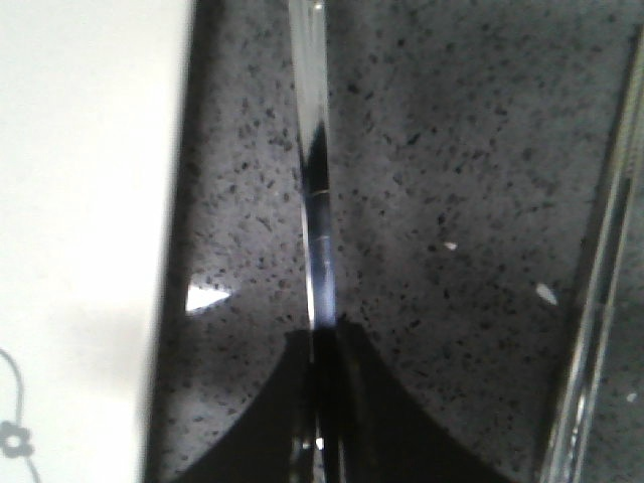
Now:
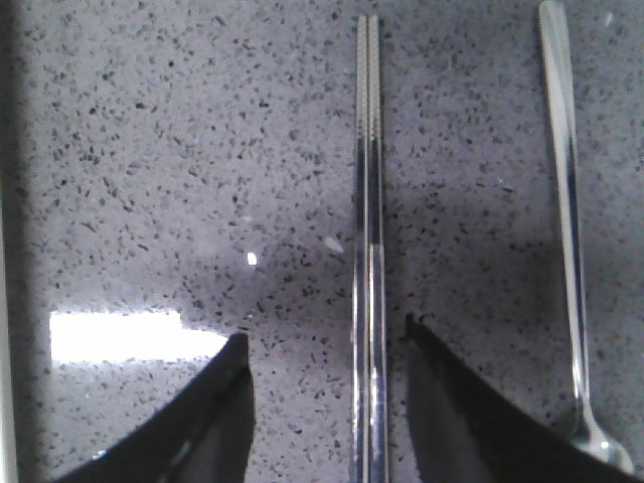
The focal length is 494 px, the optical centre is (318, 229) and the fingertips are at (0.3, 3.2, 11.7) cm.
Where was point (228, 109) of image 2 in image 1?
[457, 110]
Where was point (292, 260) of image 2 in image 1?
[494, 303]
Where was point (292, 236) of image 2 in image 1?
[499, 276]
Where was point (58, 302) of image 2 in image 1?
[214, 305]
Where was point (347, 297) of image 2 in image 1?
[550, 358]
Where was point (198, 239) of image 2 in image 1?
[388, 260]
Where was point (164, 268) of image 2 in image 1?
[343, 287]
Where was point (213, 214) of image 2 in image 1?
[412, 234]
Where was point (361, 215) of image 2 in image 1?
[590, 265]
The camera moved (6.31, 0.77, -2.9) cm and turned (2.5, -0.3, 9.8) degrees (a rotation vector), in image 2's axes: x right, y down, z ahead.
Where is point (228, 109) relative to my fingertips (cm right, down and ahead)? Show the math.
In image 1: (457, 110)
Lens distortion: small
With the camera's turn undone = (457, 110) rotated by (-2.5, 0.3, -9.8) degrees = (438, 110)
Parallax in x = 438 - 228 = 210 px
Pixels from centre = 438 - 318 = 120 px
Depth = (focal length × move right - pixels from centre × move ahead) / parallax = (494 × 6.31 - 120 × (-2.9)) / 210 = (3117.14 - (-348)) / 210 = 3465.14 / 210 = 16.5 cm
Right of the camera = (x - centre x) × depth / focal length = (228 - 318) × 16.5 / 494 = -3.0 cm
Down from the camera = (y - centre y) × depth / focal length = (109 - 229) × 16.5 / 494 = -4.0 cm
Offset = (right, down, depth) - fingertips = (-3.0, -4.0, 16.5) - (0.3, 3.2, 11.7) = (-3.3, -7.2, 4.8) cm
If I closed now, would that point be between the fingertips? no
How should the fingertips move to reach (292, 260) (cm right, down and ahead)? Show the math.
In image 1: (494, 303)
Lens distortion: small
With the camera's turn undone = (494, 303) rotated by (-2.5, 0.3, -9.8) degrees = (510, 294)
Parallax in x = 510 - 292 = 218 px
Pixels from centre = 510 - 318 = 192 px
Depth = (focal length × move right - pixels from centre × move ahead) / parallax = (494 × 6.31 - 192 × (-2.9)) / 218 = (3117.14 - (-556.8)) / 218 = 3673.94 / 218 = 16.9 cm
Right of the camera = (x - centre x) × depth / focal length = (292 - 318) × 16.9 / 494 = -0.9 cm
Down from the camera = (y - centre y) × depth / focal length = (260 - 229) × 16.9 / 494 = 1.1 cm
Offset = (right, down, depth) - fingertips = (-0.9, 1.1, 16.9) - (0.3, 3.2, 11.7) = (-1.2, -2.1, 5.2) cm
If I closed now, would that point be between the fingertips? no
